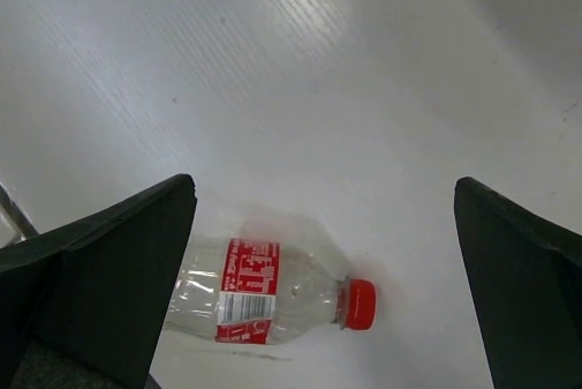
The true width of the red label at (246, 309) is 3.1 cm.
